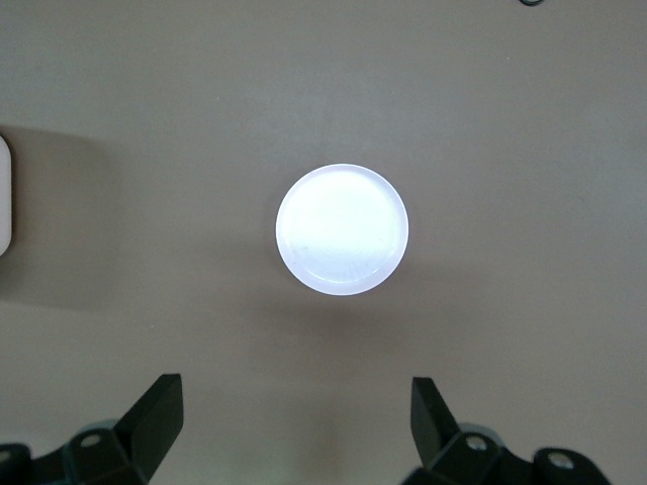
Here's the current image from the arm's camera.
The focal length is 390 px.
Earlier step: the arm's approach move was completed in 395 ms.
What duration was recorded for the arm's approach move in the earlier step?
395 ms

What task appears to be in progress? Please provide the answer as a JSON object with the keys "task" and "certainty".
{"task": "possibly approaching a round white object with an open gripper", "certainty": "low"}

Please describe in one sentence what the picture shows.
The picture shows a round, bright white object on a plain greyish surface, with two black gripper fingers at the bottom and part of a white object at the left edge.

Distance between the point seen at 343,229 and the spot at pixel 607,86 please
I need it in m.
0.410

